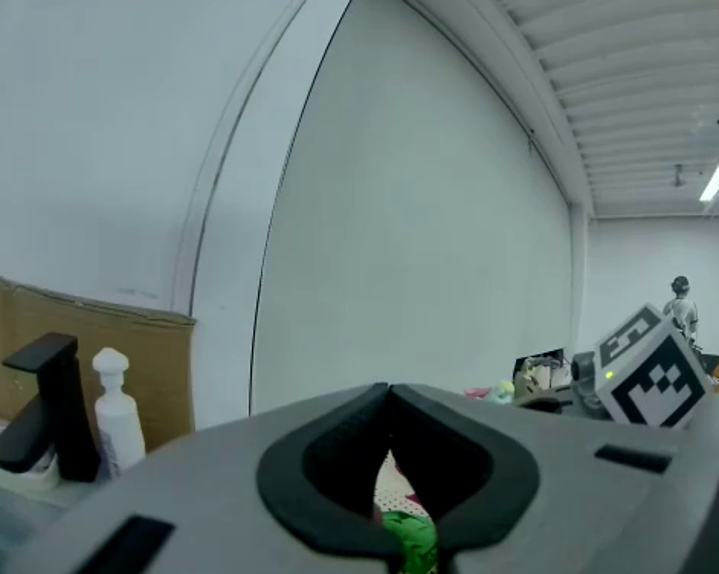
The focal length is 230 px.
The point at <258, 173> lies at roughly 33.6 cm from the camera.
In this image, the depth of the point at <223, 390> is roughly 32.9 cm.
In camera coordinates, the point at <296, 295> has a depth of 59.5 cm.
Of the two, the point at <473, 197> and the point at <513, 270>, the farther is the point at <513, 270>.
